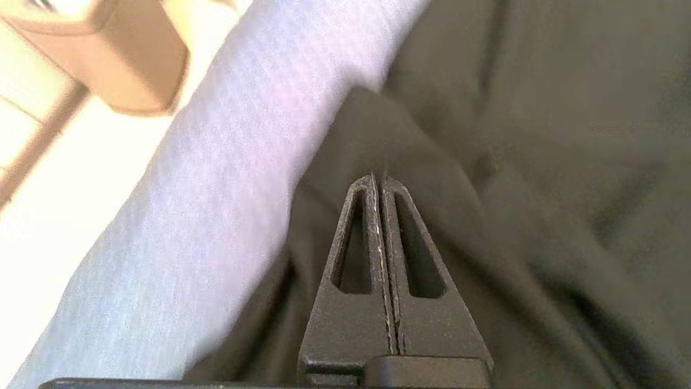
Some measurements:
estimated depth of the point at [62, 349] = 0.14 metres.
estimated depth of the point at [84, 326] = 0.15 metres.
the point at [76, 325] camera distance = 0.15 metres.
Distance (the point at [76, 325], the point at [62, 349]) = 0.01 metres.
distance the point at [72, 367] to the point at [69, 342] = 0.01 metres.
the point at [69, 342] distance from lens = 0.14 metres.
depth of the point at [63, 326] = 0.15 metres.
